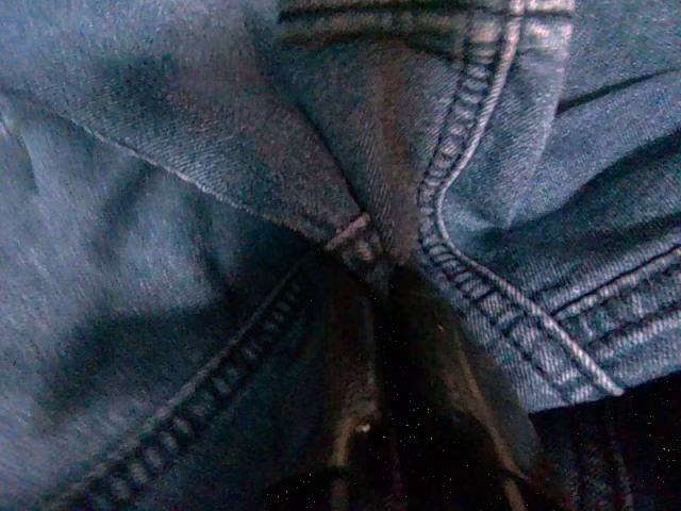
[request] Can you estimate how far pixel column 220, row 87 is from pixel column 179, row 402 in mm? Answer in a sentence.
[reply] That's roughly 67 mm.
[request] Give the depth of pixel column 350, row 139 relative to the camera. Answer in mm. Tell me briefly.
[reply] About 84 mm.
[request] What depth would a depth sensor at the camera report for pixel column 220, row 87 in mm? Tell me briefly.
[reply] Somewhere near 90 mm.
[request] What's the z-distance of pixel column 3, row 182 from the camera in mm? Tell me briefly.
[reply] Depth: 100 mm.
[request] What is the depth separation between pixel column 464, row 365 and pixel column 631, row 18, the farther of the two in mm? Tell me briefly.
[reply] 28 mm behind.
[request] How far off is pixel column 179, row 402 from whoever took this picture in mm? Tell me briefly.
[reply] About 91 mm from the camera.
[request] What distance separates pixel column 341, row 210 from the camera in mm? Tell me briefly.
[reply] Around 85 mm.
